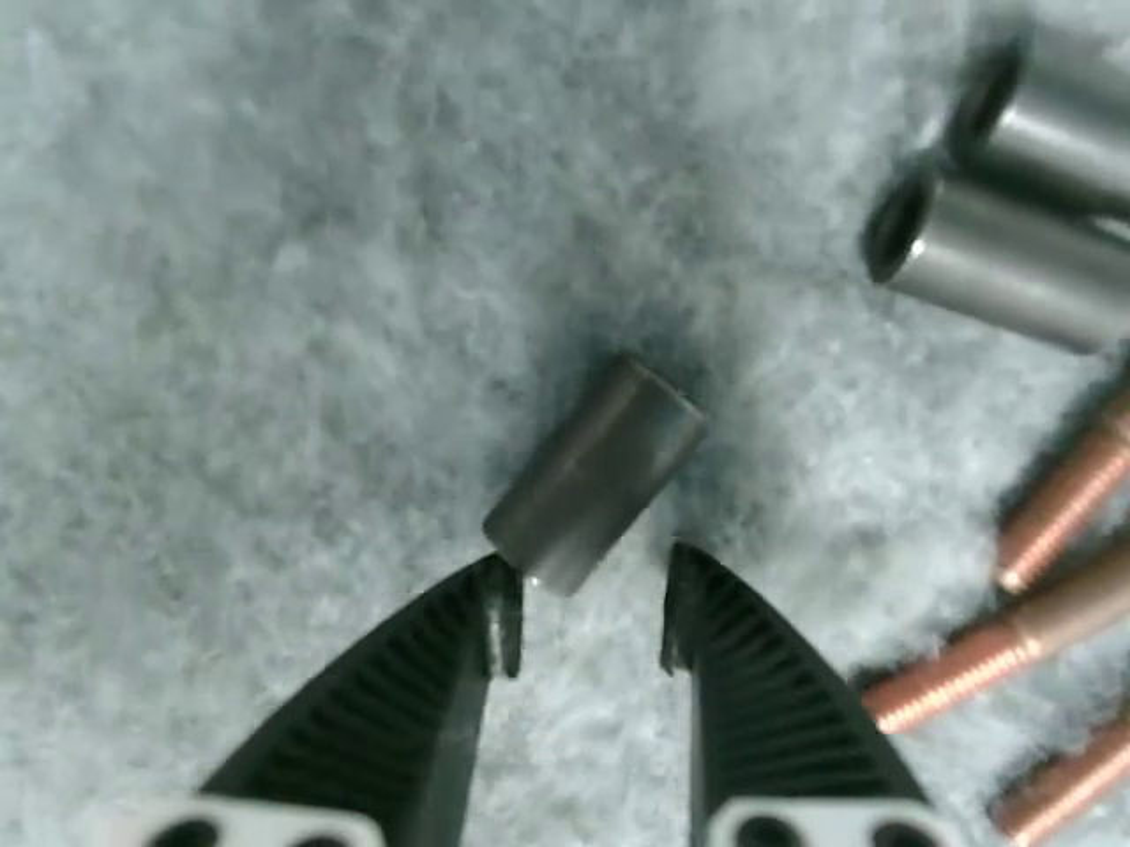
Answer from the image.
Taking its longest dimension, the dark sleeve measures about 35 millimetres.
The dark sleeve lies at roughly 115 millimetres from the camera.
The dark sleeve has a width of 17 millimetres.
